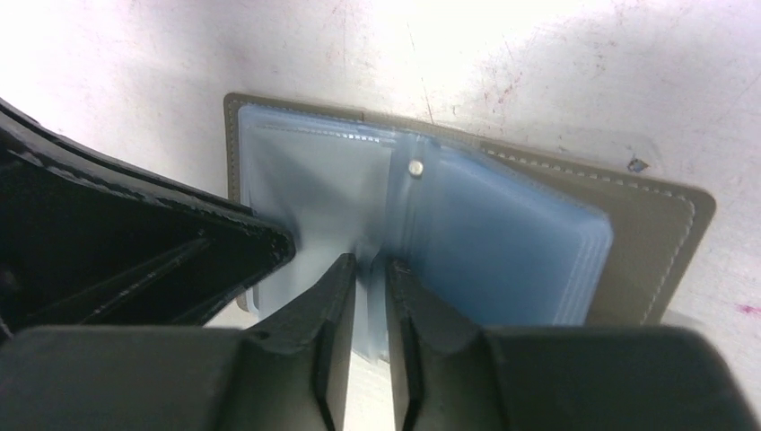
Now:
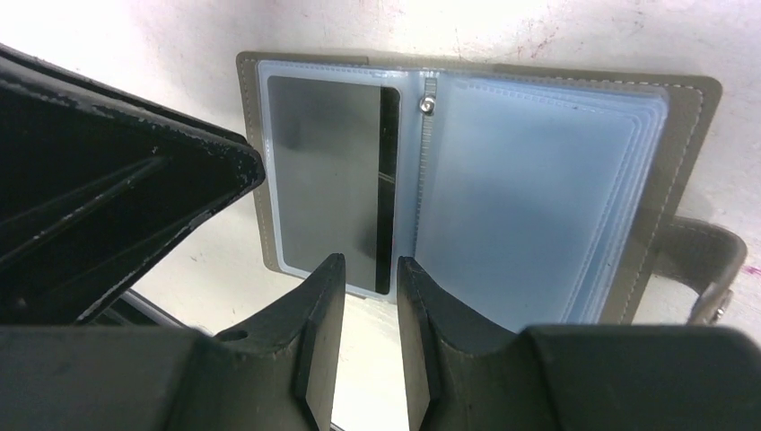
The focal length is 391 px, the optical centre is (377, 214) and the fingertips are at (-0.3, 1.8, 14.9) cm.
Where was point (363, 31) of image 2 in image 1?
[332, 84]
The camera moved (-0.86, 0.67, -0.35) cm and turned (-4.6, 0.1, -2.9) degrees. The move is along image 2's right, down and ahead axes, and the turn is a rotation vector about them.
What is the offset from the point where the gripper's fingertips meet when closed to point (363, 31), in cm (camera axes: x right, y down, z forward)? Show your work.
Same point in image 1: (332, 84)
Lens distortion: small
Without the rotation = (332, 84) rotated by (4.6, -0.1, 2.9) degrees = (338, 46)
Parallax in x = 338 - 363 = -25 px
Pixels from centre = 338 - 377 = -39 px
Depth = (focal length * move right - pixels from centre * move ahead) / parallax = (391 * (-0.86) - (-39) * (-0.35)) / (-25) = (-336.26 - 13.65) / (-25) = -349.91 / (-25) = 14.0 cm
Right of the camera = (x - centre x) * depth / focal length = (363 - 377) * 14.0 / 391 = -0.5 cm
Down from the camera = (y - centre y) * depth / focal length = (31 - 214) * 14.0 / 391 = -6.6 cm
Offset = (right, down, depth) - fingertips = (-0.5, -6.6, 14.0) - (-0.3, 1.8, 14.9) = (-0.2, -8.4, -0.9) cm
If I closed now, would that point be between the fingertips? no
